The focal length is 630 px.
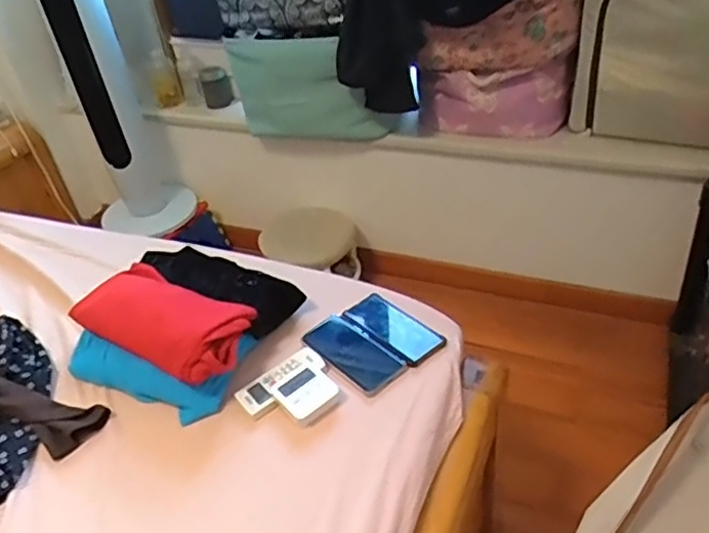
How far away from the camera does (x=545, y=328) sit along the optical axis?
1.707 m

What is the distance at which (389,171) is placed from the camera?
1698 mm

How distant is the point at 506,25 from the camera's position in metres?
1.339

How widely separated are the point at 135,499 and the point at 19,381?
0.992 ft

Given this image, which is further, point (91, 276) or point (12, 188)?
point (12, 188)

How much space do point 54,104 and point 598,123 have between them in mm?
1548

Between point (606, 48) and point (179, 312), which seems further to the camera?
point (606, 48)

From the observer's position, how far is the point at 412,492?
762mm

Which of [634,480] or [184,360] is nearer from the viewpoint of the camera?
[184,360]

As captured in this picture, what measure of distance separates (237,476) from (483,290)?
1082 mm

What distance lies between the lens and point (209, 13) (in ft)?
5.447

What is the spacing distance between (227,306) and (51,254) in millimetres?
527

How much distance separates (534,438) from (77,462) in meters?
0.895

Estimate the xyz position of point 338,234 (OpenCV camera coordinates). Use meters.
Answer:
(-0.047, -0.096, 1.879)

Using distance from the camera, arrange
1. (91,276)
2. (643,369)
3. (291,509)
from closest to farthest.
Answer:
1. (291,509)
2. (91,276)
3. (643,369)

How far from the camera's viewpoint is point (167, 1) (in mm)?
1723

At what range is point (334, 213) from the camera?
6.072 ft

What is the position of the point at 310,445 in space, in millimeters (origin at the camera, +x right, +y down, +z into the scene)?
(-57, 232, 818)

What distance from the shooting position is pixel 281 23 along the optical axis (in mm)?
1444

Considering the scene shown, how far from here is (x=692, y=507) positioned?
116.1 cm

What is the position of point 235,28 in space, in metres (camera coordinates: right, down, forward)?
(-0.286, -0.572, 1.510)

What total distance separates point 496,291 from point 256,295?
92.1 cm

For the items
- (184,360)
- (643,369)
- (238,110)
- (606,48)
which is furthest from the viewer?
(238,110)
